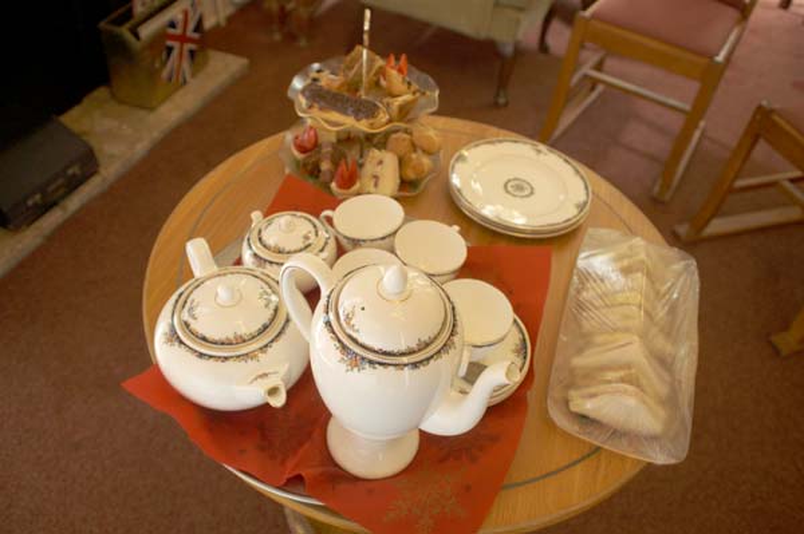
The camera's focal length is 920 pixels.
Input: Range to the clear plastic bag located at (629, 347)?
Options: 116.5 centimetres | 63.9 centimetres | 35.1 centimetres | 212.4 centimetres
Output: 116.5 centimetres
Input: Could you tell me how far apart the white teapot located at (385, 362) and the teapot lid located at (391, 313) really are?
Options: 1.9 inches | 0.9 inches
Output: 1.9 inches
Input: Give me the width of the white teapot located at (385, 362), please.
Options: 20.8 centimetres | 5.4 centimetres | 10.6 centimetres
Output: 20.8 centimetres
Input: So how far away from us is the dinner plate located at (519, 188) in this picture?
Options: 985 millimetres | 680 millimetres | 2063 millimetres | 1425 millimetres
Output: 1425 millimetres
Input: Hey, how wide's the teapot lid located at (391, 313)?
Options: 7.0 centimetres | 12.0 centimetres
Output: 12.0 centimetres
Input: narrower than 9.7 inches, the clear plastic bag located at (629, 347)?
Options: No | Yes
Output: Yes
